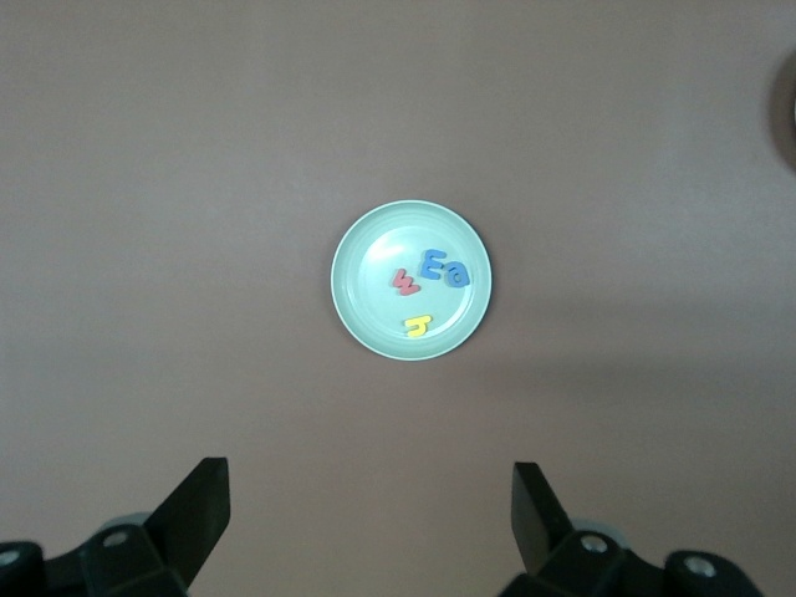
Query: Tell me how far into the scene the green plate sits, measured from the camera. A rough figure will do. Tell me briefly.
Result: 619 millimetres, roughly.
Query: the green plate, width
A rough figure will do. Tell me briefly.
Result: Around 199 millimetres across.
